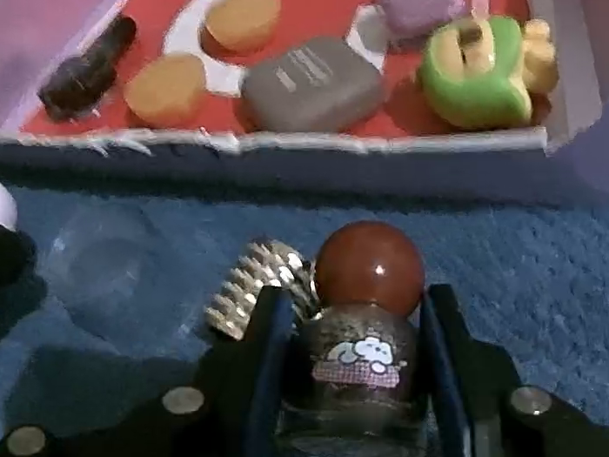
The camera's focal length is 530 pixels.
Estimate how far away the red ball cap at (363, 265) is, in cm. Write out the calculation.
True span ≈ 2.5 cm
Endpoints: (315, 258), (424, 274)
Span in pixels = √((424 - 315)² + (274 - 258)²) = 110 px
Distance from the camera = focal length × true span / span in pixels = 530 × 2.5 / 110 = 12.0 cm
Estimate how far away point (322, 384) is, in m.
0.096
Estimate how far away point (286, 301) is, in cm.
11.4
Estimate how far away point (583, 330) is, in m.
0.133
